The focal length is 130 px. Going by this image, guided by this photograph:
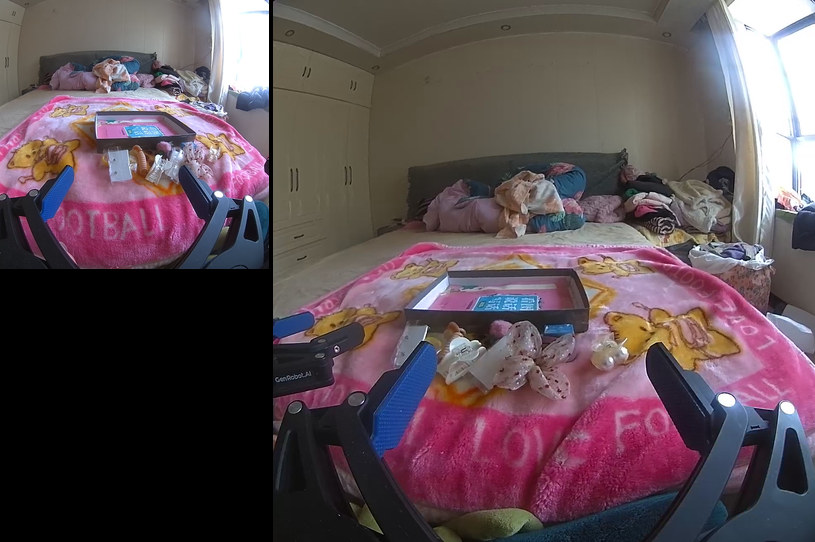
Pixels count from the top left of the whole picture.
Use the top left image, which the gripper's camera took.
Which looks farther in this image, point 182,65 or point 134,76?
point 182,65

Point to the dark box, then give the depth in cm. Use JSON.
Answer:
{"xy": [183, 138], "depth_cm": 35.8}

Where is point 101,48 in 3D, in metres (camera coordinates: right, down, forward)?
(-0.592, -1.589, 1.920)

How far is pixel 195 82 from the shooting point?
1.672 meters

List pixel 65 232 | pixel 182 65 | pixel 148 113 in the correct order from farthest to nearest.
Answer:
pixel 182 65 → pixel 148 113 → pixel 65 232

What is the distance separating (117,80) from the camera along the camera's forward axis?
1.289 metres

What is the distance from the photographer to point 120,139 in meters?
0.301

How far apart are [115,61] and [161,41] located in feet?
4.919

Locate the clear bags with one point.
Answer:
[120,166]

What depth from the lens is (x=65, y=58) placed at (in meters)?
1.697

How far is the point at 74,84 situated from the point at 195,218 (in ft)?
5.033

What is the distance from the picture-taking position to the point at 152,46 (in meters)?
2.057

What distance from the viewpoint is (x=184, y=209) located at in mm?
190

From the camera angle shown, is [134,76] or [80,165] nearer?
[80,165]

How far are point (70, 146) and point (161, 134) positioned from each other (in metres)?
0.290

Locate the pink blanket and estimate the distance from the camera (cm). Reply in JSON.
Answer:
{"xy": [104, 199], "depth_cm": 19.7}

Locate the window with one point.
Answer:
(258,41)

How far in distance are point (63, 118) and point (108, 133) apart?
0.245 metres

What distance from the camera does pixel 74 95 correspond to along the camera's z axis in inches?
40.44

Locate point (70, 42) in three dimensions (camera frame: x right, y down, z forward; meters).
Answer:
(-1.162, -1.738, 1.719)

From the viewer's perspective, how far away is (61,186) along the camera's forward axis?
82 mm
